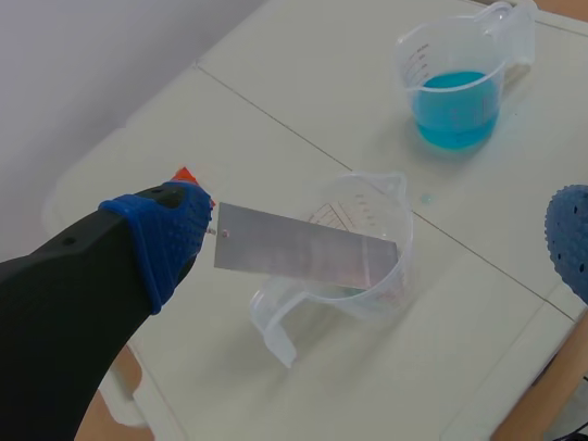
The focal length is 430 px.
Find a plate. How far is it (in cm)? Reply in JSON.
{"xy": [303, 247], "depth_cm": 30.0}
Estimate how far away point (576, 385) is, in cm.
45.3
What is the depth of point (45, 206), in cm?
51.4
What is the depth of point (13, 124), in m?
0.604
